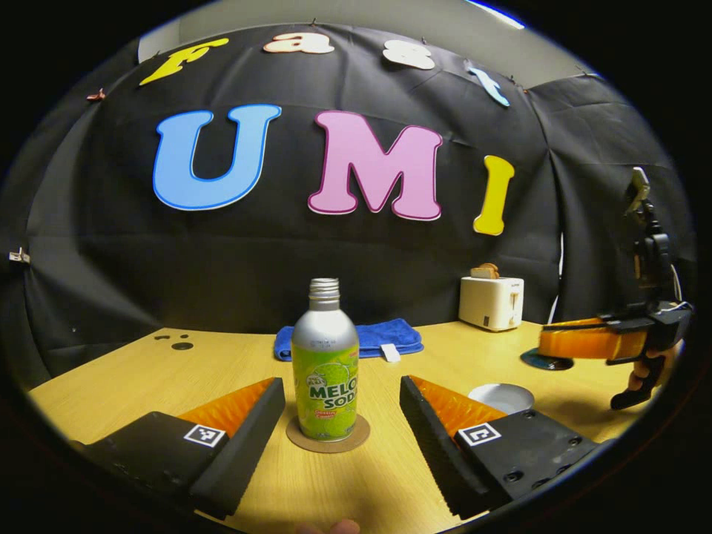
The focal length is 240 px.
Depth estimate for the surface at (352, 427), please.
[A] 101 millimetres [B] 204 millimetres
[B]

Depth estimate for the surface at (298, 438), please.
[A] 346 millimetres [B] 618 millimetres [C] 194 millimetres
[C]

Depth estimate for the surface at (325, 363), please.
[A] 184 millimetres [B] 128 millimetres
[A]

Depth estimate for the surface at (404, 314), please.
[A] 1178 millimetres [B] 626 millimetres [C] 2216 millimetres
[B]

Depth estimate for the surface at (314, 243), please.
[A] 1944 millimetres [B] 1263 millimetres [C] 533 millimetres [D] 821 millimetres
[C]

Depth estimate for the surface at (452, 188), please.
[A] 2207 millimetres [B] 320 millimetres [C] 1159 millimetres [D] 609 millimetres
[D]

